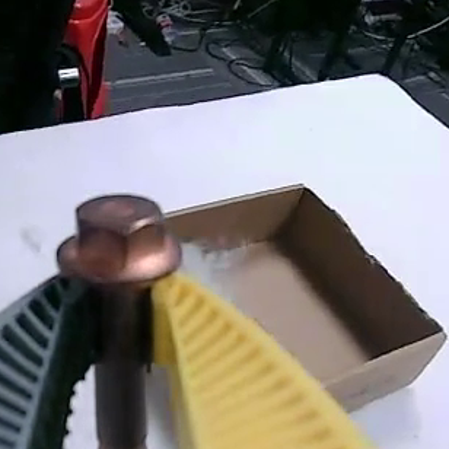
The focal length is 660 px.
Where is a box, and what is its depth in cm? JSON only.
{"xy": [302, 276], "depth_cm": 48.5}
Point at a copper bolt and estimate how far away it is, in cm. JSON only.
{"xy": [123, 250], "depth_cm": 11.4}
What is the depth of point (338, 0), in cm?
236.1
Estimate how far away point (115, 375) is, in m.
0.122
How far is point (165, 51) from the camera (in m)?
2.109
